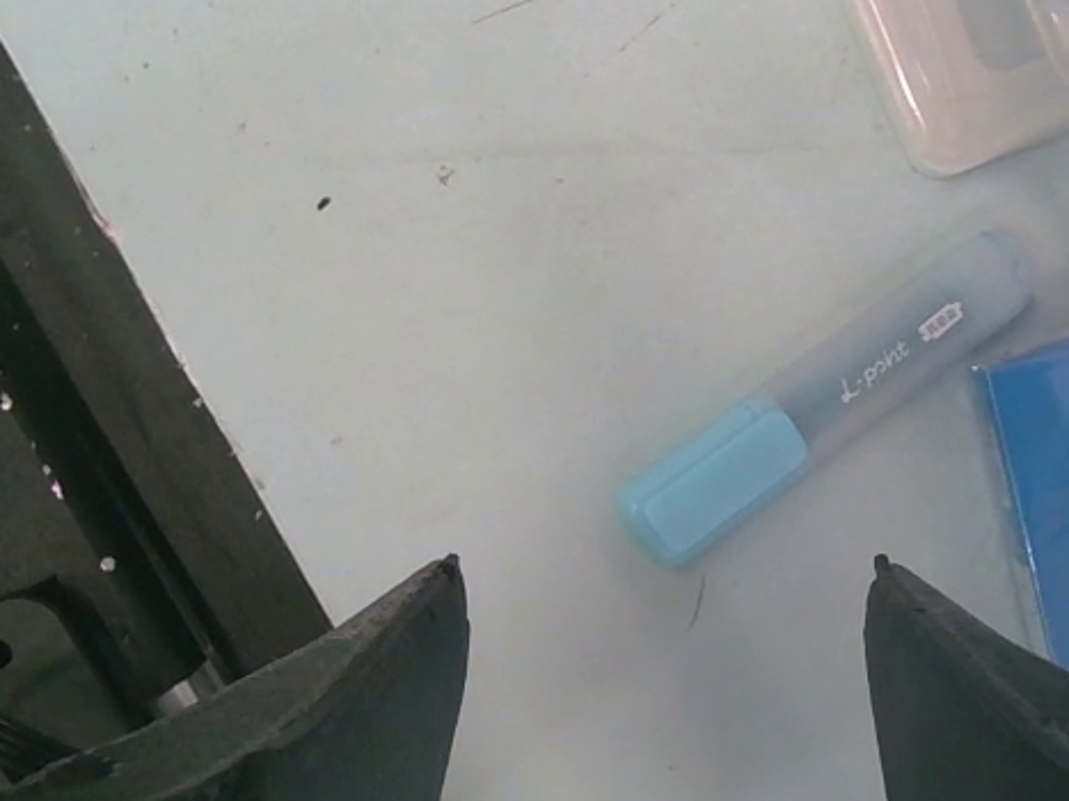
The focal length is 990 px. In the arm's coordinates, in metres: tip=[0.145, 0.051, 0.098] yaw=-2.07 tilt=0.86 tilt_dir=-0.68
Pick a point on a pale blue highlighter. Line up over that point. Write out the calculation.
Pale blue highlighter: pixel (960, 300)
Spot straight below the gripper: (589, 522)
Offset right in the picture ≈ 0.091 m
Offset up in the picture ≈ 0.054 m
Picture right, in the arm's axes = (cos(yaw), sin(yaw)) = (cos(-2.07), sin(-2.07)) = (-0.479, -0.878)
Picture up, in the arm's axes = (-sin(yaw), cos(yaw)) = (0.878, -0.479)
Move = offset right × picture right + offset up × picture up = 0.091 × (-0.479, -0.878) + 0.054 × (0.878, -0.479) = (0.004, -0.106) m
Target = tip + move = (0.145, 0.051) + (0.004, -0.106) = (0.149, -0.055) m
Length of the move = √(0.004² + (-0.106)²) = 0.106 m
Lined up already (within 0.02 m)? 0.106 ≥ 0.02, so no
